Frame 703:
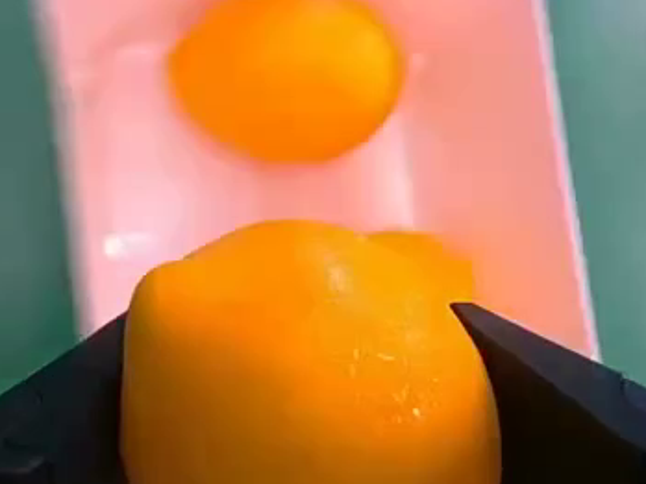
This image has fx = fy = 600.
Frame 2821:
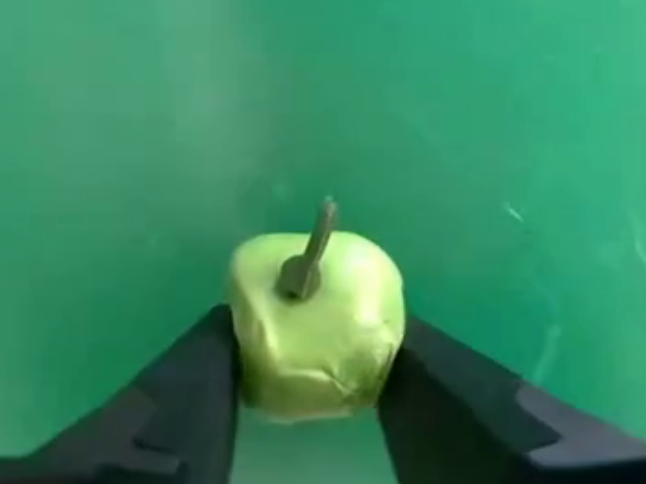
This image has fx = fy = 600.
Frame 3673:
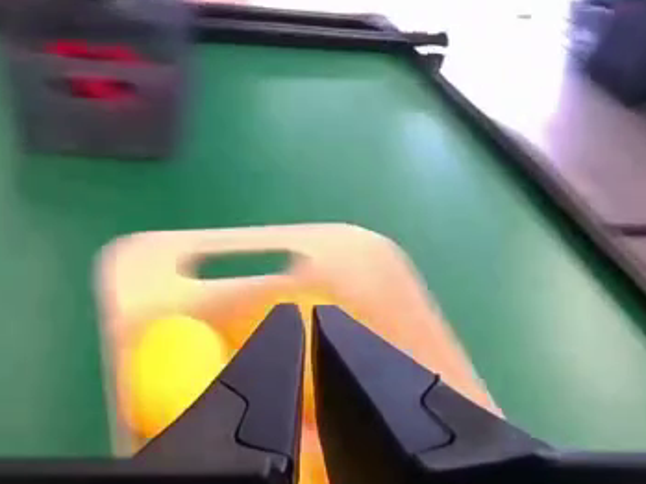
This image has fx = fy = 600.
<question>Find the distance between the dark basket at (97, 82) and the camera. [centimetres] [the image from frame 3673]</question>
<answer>~39.3 centimetres</answer>
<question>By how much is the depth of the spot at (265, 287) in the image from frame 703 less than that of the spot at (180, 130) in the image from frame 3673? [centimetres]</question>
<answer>35.5 centimetres</answer>
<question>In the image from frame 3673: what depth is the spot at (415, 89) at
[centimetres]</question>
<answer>~65.9 centimetres</answer>
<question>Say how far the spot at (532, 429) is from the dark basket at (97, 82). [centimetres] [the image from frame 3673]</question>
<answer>~34.5 centimetres</answer>
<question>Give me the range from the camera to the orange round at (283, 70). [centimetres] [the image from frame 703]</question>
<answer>~18.7 centimetres</answer>
